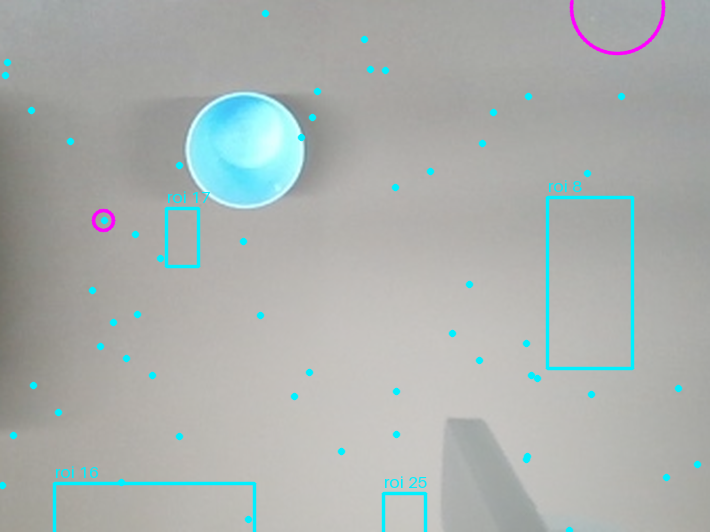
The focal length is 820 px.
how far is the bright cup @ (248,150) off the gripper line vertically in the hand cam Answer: up by 26 mm
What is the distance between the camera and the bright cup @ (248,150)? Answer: roughly 606 mm
